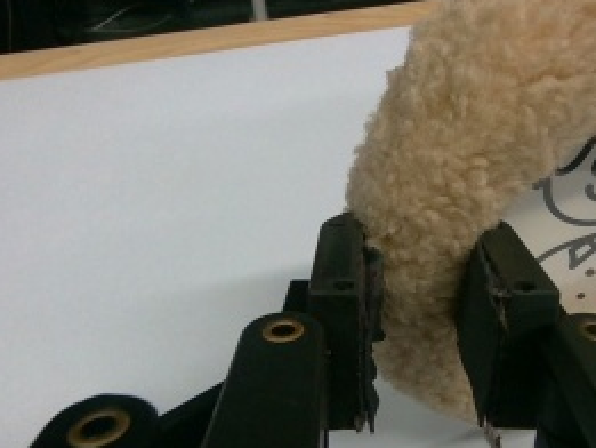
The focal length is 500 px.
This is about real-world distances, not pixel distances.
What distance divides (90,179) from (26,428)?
0.442 feet

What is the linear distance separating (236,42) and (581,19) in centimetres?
35.0

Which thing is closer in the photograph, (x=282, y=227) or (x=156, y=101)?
(x=282, y=227)

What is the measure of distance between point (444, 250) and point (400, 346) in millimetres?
23

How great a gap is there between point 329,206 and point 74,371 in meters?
0.130

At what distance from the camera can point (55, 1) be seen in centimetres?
153.1

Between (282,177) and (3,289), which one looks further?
(282,177)

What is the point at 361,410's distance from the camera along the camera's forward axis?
0.262 feet

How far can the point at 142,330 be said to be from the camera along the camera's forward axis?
209mm

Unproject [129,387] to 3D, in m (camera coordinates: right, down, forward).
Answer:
(-0.062, 0.061, 0.192)

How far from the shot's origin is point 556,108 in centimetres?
7.8

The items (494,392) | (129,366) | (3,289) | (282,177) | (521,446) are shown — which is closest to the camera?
(494,392)

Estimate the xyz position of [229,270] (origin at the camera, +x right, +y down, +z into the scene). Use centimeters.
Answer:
(-3.0, 2.1, 22.7)

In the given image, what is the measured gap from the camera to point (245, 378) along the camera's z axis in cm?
6.4

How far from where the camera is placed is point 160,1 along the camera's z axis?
1579mm

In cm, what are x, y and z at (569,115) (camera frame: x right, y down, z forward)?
(4.5, -1.8, 7.8)

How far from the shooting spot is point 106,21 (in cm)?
164.5

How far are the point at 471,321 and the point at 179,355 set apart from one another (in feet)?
0.466

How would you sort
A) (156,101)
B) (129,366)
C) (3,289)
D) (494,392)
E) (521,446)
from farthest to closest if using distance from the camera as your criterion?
(156,101)
(3,289)
(129,366)
(521,446)
(494,392)

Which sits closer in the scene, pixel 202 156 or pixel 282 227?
pixel 282 227

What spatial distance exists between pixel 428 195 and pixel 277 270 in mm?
143

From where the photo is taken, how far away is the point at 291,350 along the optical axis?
0.224ft

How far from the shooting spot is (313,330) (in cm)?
7.2
